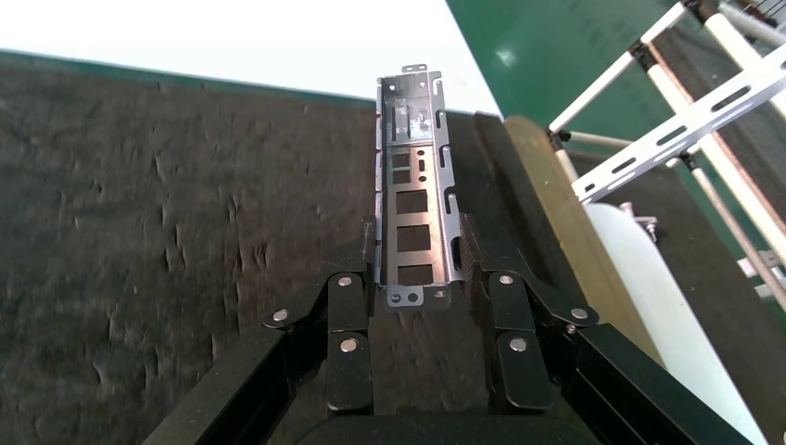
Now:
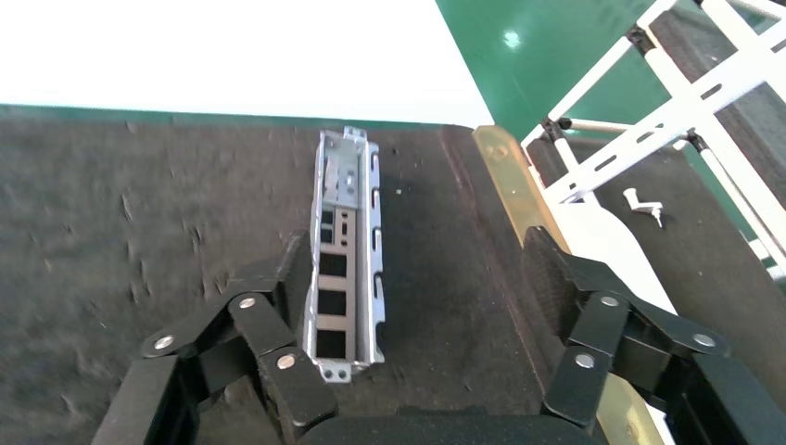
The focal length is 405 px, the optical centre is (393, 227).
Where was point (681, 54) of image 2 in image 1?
[684, 70]
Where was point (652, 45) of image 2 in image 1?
[655, 61]
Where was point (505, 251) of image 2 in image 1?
[541, 242]
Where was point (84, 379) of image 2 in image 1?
[116, 347]
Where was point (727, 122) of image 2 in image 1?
[727, 139]
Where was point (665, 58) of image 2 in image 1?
[667, 74]
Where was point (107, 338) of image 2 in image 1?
[141, 305]
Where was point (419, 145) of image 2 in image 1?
[452, 131]
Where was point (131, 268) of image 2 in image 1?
[165, 232]
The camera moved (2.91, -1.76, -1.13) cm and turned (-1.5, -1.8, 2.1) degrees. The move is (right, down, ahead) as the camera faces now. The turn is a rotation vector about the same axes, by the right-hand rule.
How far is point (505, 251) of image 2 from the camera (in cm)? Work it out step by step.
In image 1: (541, 242)
Lens distortion: small
Without the rotation = (541, 242) rotated by (1.5, 1.8, -2.1) degrees = (556, 226)
Disparity in x = 556 - 505 = 51 px
Pixels from centre = 556 - 393 = 163 px
Depth = (focal length × move right - pixels from centre × move ahead) / disparity = (405 × 2.91 - 163 × (-1.13)) / 51 = (1178.55 - (-184.19)) / 51 = 1362.74 / 51 = 26.7 cm
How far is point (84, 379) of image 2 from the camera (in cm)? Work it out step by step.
In image 1: (116, 347)
Lens distortion: small
Without the rotation = (116, 347) rotated by (1.5, 1.8, -2.1) degrees = (140, 343)
Disparity in x = 140 - 84 = 56 px
Pixels from centre = 140 - 393 = -253 px
Depth = (focal length × move right - pixels from centre × move ahead) / disparity = (405 × 2.91 - (-253) × (-1.13)) / 56 = (1178.55 - 285.89) / 56 = 892.66 / 56 = 15.9 cm
